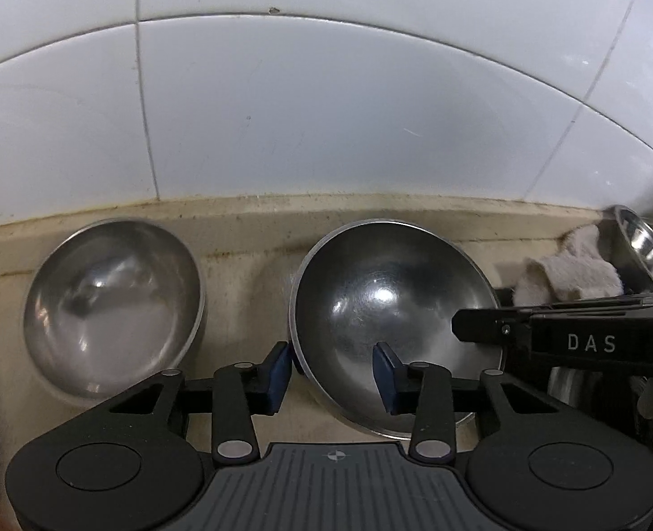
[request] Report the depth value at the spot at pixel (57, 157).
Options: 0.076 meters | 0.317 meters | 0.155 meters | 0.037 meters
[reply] 0.155 meters
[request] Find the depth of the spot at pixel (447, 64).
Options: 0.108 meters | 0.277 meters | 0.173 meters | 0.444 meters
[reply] 0.173 meters
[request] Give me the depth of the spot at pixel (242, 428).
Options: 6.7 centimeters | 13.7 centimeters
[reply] 6.7 centimeters
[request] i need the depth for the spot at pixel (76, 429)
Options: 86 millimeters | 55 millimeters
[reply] 55 millimeters
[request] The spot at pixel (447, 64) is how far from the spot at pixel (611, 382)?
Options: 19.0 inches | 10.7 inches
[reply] 10.7 inches
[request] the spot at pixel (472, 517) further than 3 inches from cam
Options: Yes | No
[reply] No
